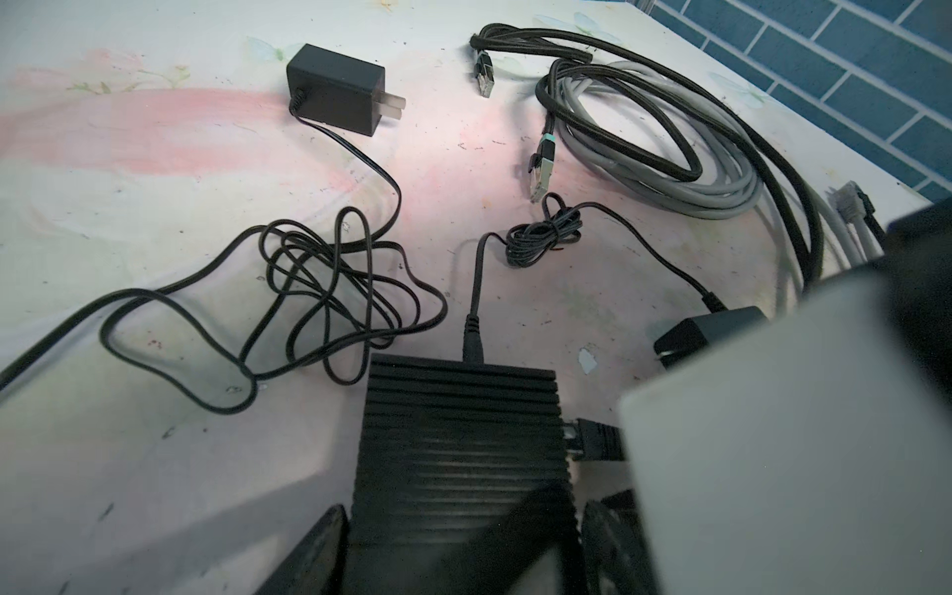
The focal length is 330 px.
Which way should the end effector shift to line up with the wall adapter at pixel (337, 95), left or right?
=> Relative to my fingers, the wall adapter at pixel (337, 95) is on my left.
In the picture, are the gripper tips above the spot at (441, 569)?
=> Yep.
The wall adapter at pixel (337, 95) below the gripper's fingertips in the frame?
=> Nope.
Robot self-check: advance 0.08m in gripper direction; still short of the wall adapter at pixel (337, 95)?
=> yep
